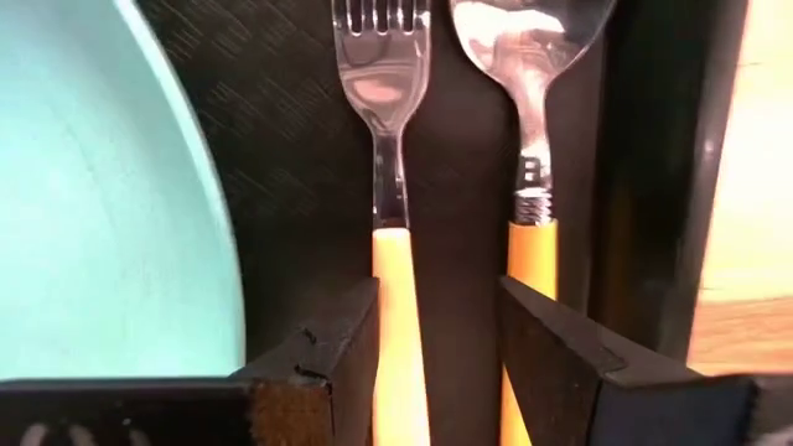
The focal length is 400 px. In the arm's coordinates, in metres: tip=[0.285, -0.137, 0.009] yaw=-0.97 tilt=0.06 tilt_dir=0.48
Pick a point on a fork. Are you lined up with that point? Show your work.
Fork: at (394, 161)
Spot straight below the gripper: (437, 264)
Offset right in the image ≈ -0.013 m
Offset up in the image ≈ 0.033 m
Image right, in the arm's axes = (cos(yaw), sin(yaw)) = (cos(-0.97), sin(-0.97)) = (0.565, -0.825)
Image up, in the arm's axes = (-sin(yaw), cos(yaw)) = (0.825, 0.565)
Move = offset right × image right + offset up × image up = -0.013 × (0.565, -0.825) + 0.033 × (0.825, 0.565) = (0.020, 0.029) m
New position = tip + move = (0.285, -0.137) + (0.020, 0.029) = (0.305, -0.108) m
Distance to move = √(0.020² + 0.029²) = 0.035 m
Lined up (within 0.02 m)? 0.035 ≥ 0.02, so no
